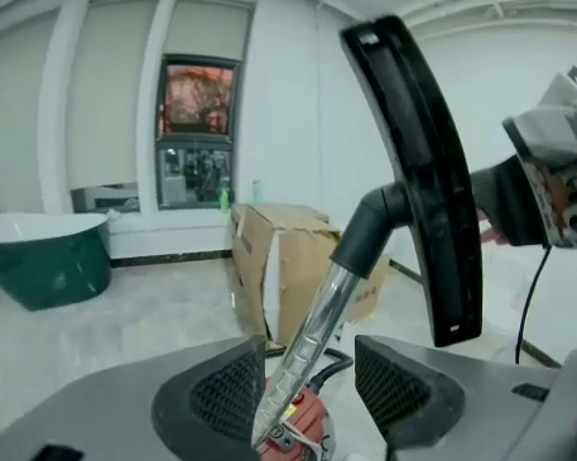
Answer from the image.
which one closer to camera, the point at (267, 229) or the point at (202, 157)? the point at (267, 229)
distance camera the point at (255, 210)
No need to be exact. 1.0 metres
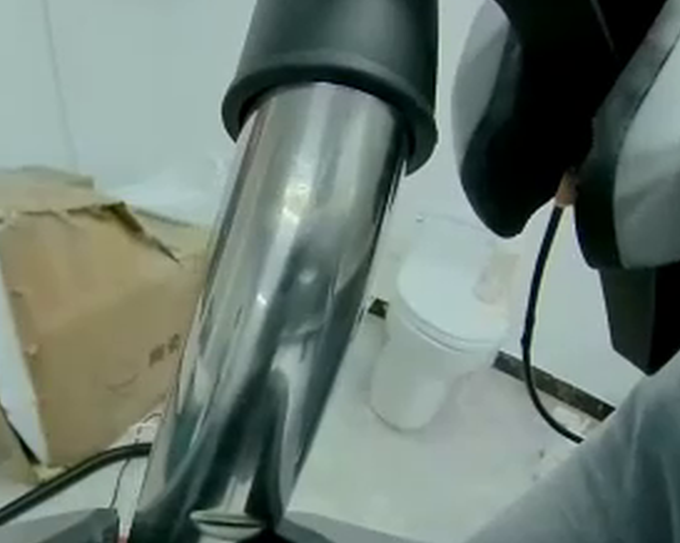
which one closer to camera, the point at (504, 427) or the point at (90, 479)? the point at (90, 479)
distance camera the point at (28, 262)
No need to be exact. 0.5 metres
